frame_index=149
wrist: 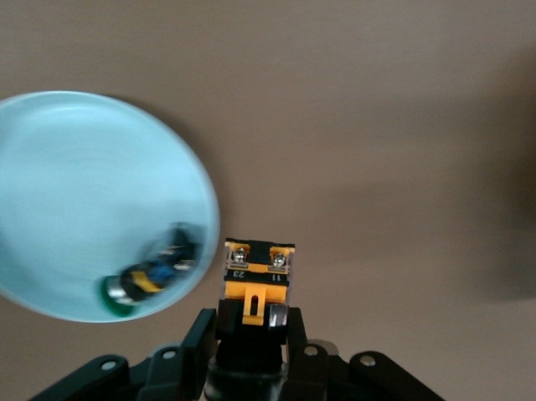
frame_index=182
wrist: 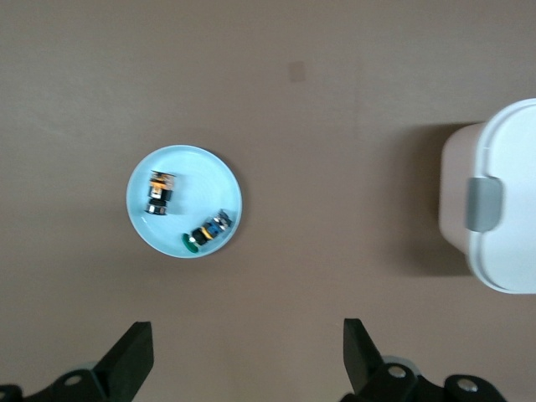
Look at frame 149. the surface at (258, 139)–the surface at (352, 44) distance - 9.8 cm.
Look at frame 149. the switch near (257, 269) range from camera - 14.0 cm.
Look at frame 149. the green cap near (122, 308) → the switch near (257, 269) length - 17.3 cm.
